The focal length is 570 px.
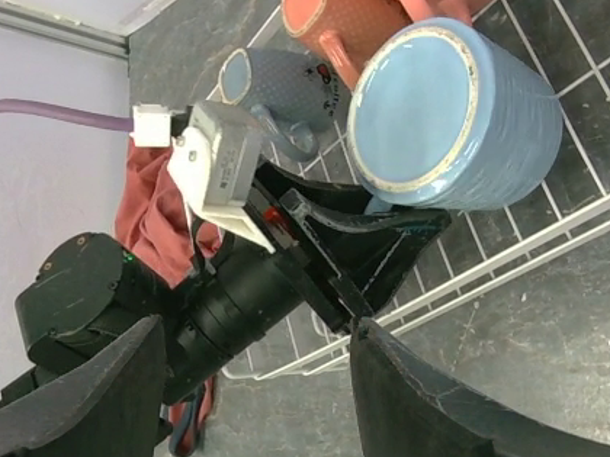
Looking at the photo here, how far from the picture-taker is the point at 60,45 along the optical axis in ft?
3.009

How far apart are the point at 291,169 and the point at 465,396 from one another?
0.514 meters

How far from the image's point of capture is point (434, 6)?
0.368 meters

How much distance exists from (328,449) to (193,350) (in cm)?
27.1

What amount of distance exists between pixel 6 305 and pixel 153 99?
15.07 inches

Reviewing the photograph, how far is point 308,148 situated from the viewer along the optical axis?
18.56 inches

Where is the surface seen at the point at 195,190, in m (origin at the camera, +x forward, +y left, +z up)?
(0.270, 0.053, 0.018)

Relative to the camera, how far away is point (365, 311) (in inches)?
13.13

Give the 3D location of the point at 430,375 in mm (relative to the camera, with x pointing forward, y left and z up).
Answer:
(105, -23, -27)

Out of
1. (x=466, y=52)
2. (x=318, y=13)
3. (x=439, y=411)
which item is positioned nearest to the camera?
(x=439, y=411)

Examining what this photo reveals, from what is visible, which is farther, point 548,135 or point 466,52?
point 548,135

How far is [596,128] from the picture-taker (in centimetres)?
38.1

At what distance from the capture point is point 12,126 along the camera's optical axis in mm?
853

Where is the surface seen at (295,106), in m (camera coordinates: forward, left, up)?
(0.459, 0.008, 0.096)

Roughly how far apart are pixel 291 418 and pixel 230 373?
0.111 metres

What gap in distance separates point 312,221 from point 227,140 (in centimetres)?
6.7

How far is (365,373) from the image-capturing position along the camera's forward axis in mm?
131

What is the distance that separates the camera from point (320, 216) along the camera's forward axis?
0.973 feet

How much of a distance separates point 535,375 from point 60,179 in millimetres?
769

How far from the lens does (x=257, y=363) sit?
0.613 meters

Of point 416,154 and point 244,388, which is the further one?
point 244,388

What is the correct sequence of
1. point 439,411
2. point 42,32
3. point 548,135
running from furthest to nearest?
1. point 42,32
2. point 548,135
3. point 439,411
